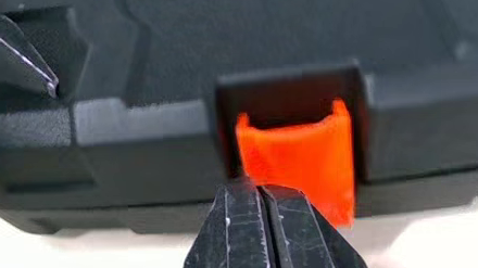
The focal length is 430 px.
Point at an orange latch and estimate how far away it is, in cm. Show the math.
Location: (297, 158)
Opposite edges: (248, 177), (353, 161)
Size in pixels = √((353 - 248)² + (177 - 161)²) = 106 px
Real size ≈ 2.7 cm
Depth = focal length · real size / size in pixels = 430 · 2.7 / 106 = 11.0 cm
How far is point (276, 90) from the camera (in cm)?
11.0
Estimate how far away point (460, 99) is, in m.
0.098
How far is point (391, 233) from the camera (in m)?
0.130
